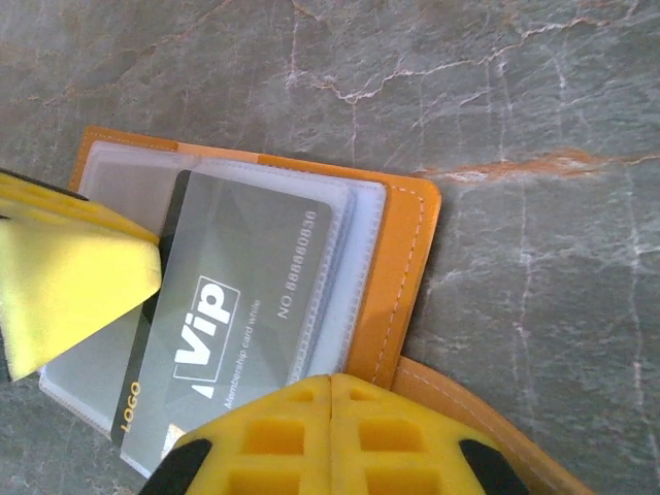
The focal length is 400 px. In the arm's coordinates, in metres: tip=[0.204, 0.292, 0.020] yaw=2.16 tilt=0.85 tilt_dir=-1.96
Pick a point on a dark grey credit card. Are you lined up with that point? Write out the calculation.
Dark grey credit card: pixel (245, 257)
Where the gripper would land if it went straight down: (350, 392)
Offset right in the image ~ -0.023 m
Offset up in the image ~ 0.034 m
Image right, in the arm's axes = (cos(yaw), sin(yaw)) = (cos(2.16), sin(2.16)) = (-0.556, 0.831)
Image up, in the arm's axes = (-sin(yaw), cos(yaw)) = (-0.831, -0.556)
Move = offset right * image right + offset up * image up = -0.023 * (-0.556, 0.831) + 0.034 * (-0.831, -0.556) = (-0.015, -0.038) m
New position = tip + move = (0.204, 0.292) + (-0.015, -0.038) = (0.189, 0.254) m
Distance to move = sqrt((-0.015)**2 + (-0.038)**2) = 0.041 m
Lined up (within 0.02 m)? 0.041 >= 0.02, so no
